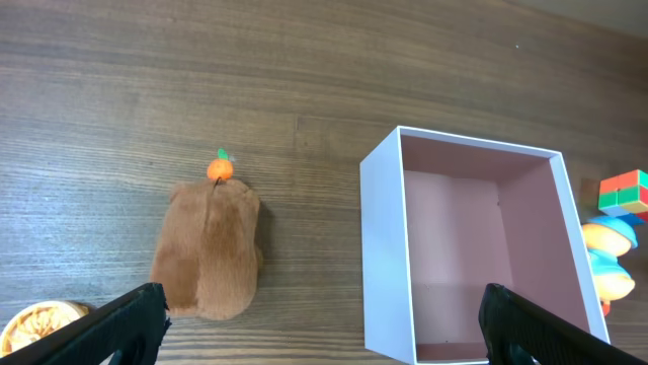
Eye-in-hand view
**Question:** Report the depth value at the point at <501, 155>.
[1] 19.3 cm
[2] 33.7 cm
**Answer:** 2

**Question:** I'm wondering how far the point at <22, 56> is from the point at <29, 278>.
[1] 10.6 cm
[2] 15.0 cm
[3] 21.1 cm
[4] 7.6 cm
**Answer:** 3

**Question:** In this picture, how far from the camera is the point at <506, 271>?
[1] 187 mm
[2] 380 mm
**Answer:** 2

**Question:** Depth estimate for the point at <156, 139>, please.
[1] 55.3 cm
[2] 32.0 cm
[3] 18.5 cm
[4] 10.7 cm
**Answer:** 2

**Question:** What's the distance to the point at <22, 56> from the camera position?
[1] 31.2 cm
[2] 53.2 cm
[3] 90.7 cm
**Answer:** 1

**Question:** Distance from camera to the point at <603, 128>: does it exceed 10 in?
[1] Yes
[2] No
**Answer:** 1

